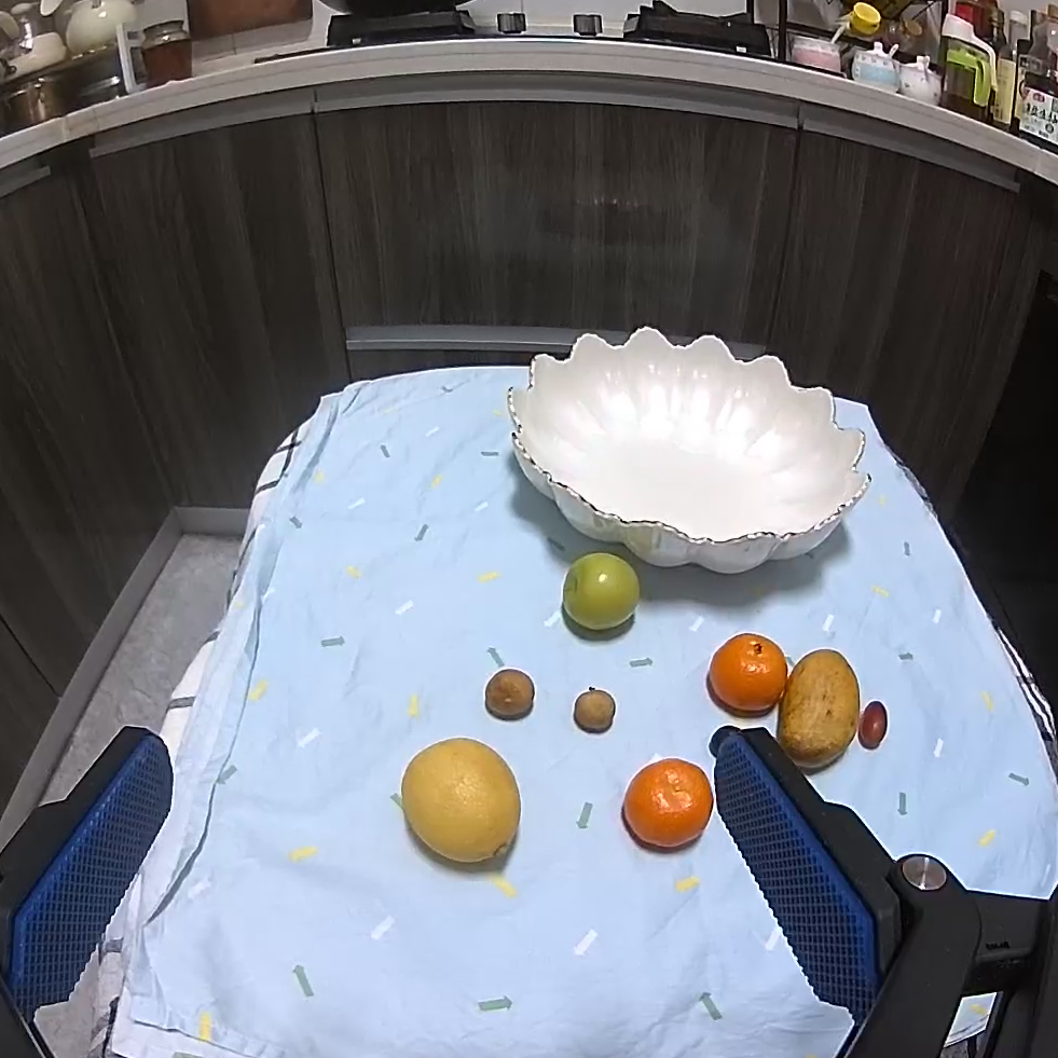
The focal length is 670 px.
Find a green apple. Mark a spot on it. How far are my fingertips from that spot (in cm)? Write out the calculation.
Where the fingertips would meet: at (442, 718), depth ≈ 13.1 cm
Green apple: at (604, 591), depth ≈ 38.8 cm
Forward = object depth - fingertip depth = 38.8 - 13.1 = 25.7 cm
Right of the fingertips ≈ 9.6 cm
Down from the fingertips ≈ -0.7 cm
Straight-line distance = sqrt(forward^2 + right^2 + down^2) = sqrt(25.7^2 + 9.6^2 + (-0.7)^2) = 27.4 cm
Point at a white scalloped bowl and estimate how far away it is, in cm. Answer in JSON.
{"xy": [687, 445], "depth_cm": 54.4}
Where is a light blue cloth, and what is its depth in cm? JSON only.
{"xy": [409, 953], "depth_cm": 26.6}
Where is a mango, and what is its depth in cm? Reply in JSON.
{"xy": [815, 708], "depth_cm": 31.8}
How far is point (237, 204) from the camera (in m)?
0.764
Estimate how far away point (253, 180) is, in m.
0.739
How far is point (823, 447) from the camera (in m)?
0.474
